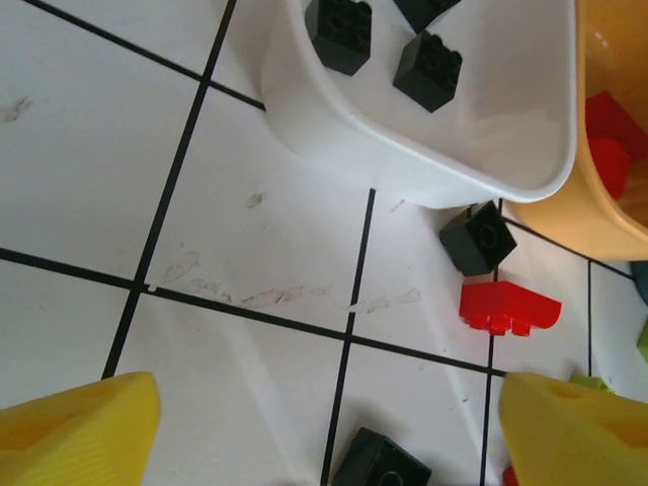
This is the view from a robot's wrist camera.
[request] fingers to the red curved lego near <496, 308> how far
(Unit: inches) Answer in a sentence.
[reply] The distance from the fingertips to the red curved lego near <496, 308> is 5.9 inches.
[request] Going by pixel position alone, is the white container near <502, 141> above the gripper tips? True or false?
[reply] True.
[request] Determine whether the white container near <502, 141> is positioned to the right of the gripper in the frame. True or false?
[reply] true
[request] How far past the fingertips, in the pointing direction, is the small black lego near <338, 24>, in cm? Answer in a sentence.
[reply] The axial distance from the jaws to the small black lego near <338, 24> is 16.3 centimetres.
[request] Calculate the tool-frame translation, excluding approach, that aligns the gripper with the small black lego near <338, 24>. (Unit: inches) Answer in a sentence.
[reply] In the gripper's frame, pointing the fingers straight at the small black lego near <338, 24> calls for a shift of 0.2 inches to the right and 3.3 inches up.
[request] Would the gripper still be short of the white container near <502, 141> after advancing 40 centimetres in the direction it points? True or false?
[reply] false
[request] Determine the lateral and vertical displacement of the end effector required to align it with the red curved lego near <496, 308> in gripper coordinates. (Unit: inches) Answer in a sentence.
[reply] The in-plane displacement from the gripper axis to the red curved lego near <496, 308> amounts to 3.6 inches to the right and 2.1 inches down.
